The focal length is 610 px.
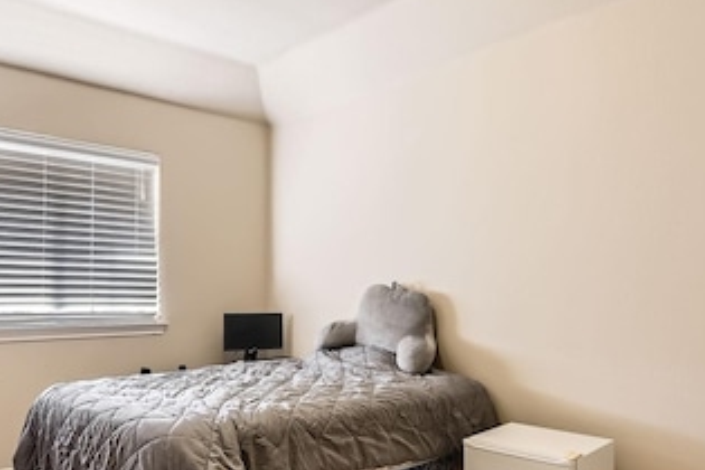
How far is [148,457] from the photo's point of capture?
6.09ft

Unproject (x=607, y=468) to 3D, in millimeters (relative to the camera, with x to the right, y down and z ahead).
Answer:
(1051, 983, 2544)

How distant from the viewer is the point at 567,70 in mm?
3061

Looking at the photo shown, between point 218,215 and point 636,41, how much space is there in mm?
2715

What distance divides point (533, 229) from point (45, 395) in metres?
2.47

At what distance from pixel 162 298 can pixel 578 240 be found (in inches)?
101

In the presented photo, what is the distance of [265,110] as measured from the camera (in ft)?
14.8

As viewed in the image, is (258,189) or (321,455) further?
(258,189)

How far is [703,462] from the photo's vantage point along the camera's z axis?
250 centimetres

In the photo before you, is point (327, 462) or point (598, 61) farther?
point (598, 61)

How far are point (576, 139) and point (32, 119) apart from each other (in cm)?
295

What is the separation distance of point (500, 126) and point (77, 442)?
2.51 metres

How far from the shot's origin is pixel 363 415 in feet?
8.09

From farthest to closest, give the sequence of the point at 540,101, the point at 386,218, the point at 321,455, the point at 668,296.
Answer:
the point at 386,218, the point at 540,101, the point at 668,296, the point at 321,455

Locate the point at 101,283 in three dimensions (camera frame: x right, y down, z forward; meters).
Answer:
(-1.61, 0.32, 3.75)

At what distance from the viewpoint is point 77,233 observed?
12.0 ft

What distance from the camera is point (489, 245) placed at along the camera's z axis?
3.29m

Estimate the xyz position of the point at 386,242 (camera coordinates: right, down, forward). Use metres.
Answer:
(0.19, 0.07, 3.79)

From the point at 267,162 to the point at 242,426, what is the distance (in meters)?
2.87

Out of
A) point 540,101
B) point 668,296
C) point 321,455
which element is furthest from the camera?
point 540,101

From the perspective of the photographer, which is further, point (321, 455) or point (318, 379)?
point (318, 379)

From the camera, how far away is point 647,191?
2.76m

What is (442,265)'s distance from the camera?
3492 mm
